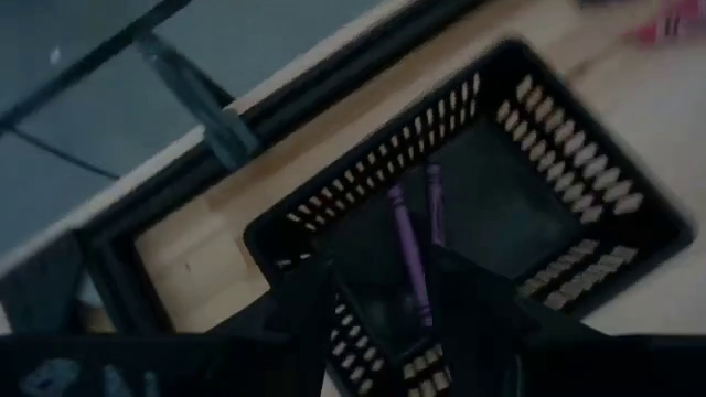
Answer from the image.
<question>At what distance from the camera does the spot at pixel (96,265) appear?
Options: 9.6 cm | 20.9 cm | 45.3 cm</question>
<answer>20.9 cm</answer>
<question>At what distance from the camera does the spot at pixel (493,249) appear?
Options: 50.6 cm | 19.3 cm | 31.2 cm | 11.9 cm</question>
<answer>19.3 cm</answer>
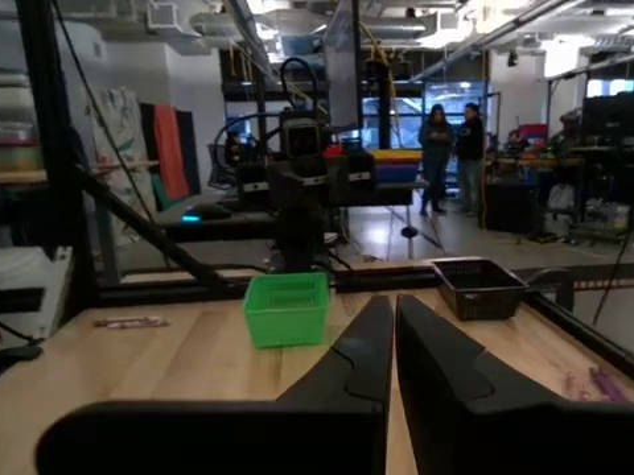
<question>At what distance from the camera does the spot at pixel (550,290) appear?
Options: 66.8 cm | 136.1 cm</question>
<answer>66.8 cm</answer>
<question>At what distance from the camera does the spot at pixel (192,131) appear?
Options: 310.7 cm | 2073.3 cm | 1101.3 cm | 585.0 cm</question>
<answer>585.0 cm</answer>
